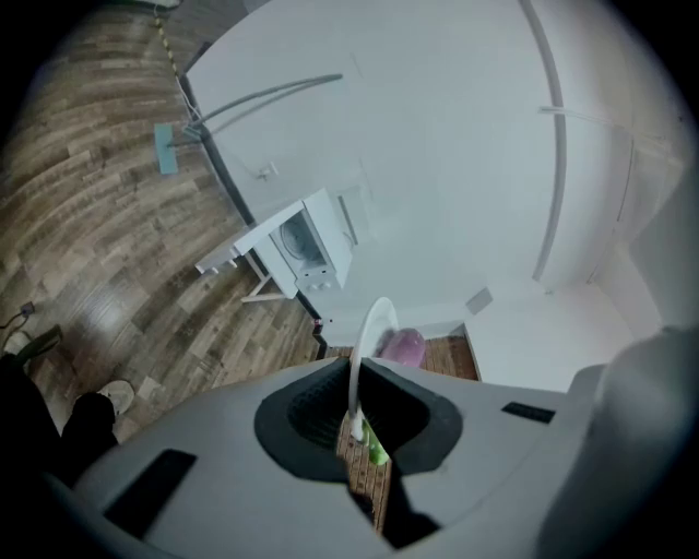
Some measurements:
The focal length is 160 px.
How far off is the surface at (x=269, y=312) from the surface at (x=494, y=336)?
169.6 cm.

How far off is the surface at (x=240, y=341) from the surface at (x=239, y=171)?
106.4 cm.

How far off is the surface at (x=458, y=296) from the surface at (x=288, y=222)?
132.0 cm.

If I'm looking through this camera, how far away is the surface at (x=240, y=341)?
87.8 cm.

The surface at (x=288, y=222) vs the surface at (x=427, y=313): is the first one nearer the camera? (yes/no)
Yes.

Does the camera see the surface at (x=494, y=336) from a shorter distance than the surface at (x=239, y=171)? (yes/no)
No.

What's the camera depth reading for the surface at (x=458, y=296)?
118.4 cm.

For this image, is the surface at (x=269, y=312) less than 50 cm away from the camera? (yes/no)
No.

